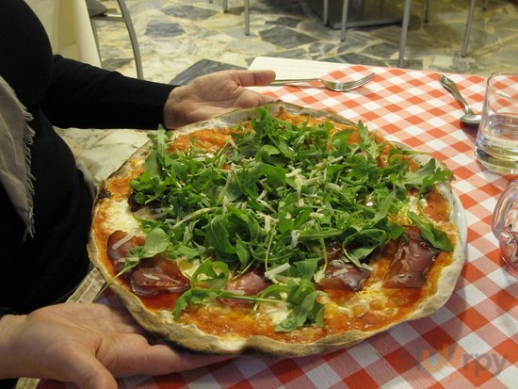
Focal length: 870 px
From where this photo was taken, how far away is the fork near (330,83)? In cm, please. 114.9cm.
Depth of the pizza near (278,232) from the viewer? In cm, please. 84.4cm.
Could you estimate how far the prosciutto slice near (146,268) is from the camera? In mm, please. Roughly 819mm from the viewpoint.
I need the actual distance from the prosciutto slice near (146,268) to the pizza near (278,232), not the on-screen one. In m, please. ~0.132m
